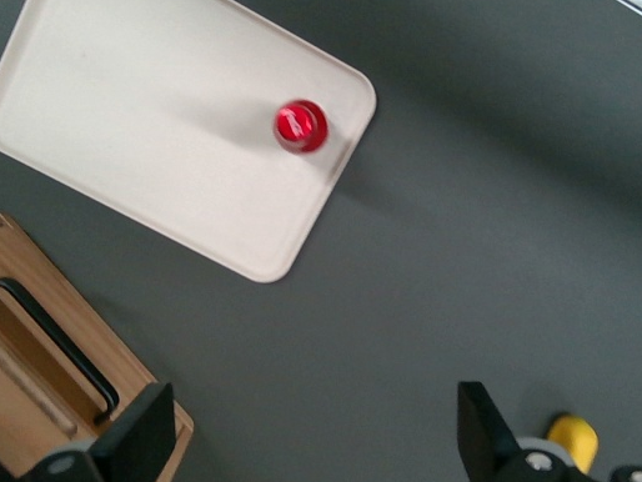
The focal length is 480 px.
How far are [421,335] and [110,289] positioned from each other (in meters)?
0.380

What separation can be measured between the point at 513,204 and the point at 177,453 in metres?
0.483

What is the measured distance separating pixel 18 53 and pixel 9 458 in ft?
1.351

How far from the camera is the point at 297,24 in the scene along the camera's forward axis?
1.721 ft

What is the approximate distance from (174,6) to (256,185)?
0.213m

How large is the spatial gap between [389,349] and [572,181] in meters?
0.302

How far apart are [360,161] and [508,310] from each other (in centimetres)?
26.2

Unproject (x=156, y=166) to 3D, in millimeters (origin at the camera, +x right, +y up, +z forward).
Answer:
(-187, 85, 553)

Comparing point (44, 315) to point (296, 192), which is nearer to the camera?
point (44, 315)

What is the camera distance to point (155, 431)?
134 millimetres

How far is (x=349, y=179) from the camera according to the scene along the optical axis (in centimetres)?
55.9

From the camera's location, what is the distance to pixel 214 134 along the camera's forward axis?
1.794 ft

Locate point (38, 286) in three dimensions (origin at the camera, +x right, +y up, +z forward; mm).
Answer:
(-302, -49, 526)

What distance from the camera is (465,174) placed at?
55.9cm

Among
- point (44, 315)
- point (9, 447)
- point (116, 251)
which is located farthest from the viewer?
point (116, 251)

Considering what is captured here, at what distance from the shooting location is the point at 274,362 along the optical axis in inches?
23.73

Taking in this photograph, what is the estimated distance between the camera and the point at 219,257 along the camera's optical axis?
0.574 meters

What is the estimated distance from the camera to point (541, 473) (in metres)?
0.090

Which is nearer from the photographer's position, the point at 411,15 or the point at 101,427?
the point at 101,427

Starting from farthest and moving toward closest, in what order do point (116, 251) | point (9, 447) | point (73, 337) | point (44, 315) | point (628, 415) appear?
point (628, 415), point (116, 251), point (73, 337), point (44, 315), point (9, 447)

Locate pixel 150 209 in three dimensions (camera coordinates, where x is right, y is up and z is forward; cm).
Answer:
(-19.6, 3.7, 56.3)

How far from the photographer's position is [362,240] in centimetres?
57.4

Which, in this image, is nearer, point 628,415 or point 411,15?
point 411,15
